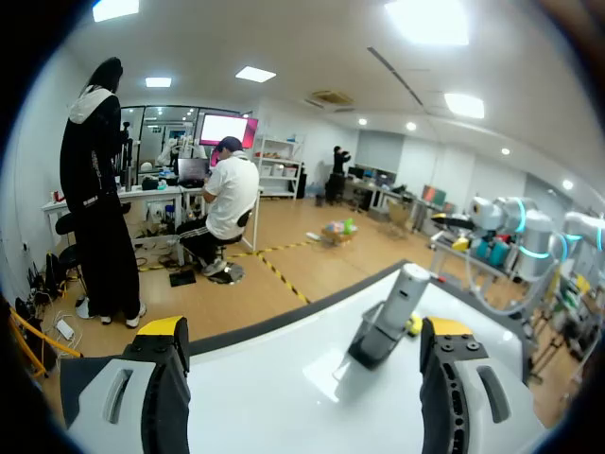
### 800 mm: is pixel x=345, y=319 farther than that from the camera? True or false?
False

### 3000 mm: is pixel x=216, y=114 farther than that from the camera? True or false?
False

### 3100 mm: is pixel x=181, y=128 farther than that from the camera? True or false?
True

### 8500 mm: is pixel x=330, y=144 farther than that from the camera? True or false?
False

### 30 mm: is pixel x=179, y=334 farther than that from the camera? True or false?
True

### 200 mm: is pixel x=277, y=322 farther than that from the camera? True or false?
True

